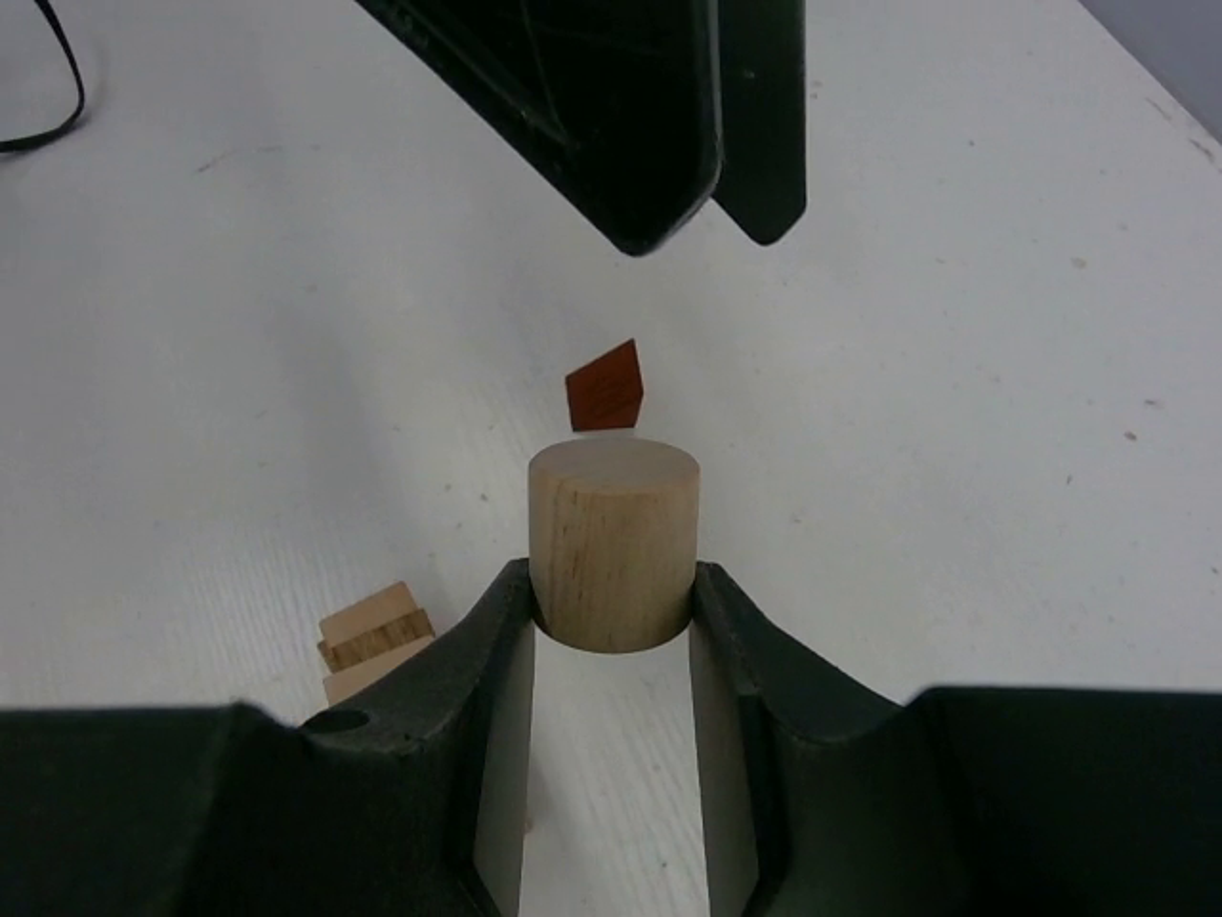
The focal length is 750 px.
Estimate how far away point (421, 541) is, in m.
0.297
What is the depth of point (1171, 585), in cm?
31.3
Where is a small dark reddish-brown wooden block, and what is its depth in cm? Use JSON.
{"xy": [604, 390], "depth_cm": 32.7}
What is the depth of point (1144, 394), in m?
0.357
